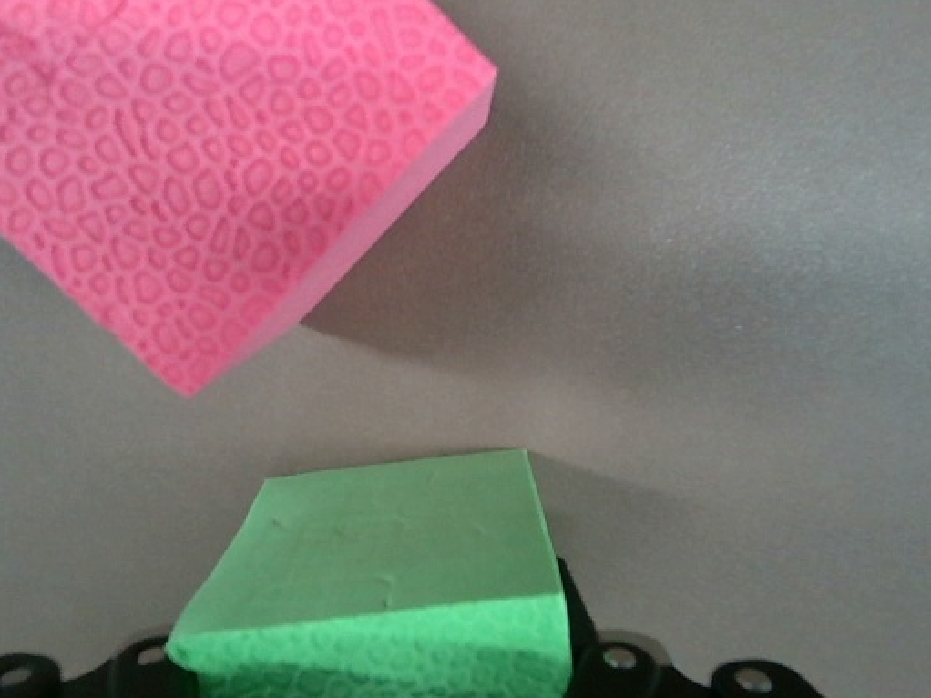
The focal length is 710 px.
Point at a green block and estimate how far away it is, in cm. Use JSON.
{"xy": [376, 629], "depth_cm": 10.4}
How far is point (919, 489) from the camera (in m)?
0.160
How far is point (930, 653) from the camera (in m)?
0.168
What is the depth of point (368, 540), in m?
0.126
